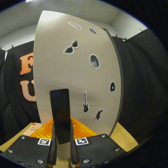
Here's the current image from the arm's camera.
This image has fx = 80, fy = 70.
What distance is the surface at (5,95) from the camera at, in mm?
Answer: 561 millimetres or so.
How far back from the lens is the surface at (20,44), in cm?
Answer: 68.0 centimetres from the camera.
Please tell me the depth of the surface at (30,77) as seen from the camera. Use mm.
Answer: 665 millimetres or so.
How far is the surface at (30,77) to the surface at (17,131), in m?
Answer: About 0.895 metres, straight-line.
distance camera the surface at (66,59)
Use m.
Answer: About 0.137 metres.
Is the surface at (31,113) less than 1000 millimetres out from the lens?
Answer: Yes
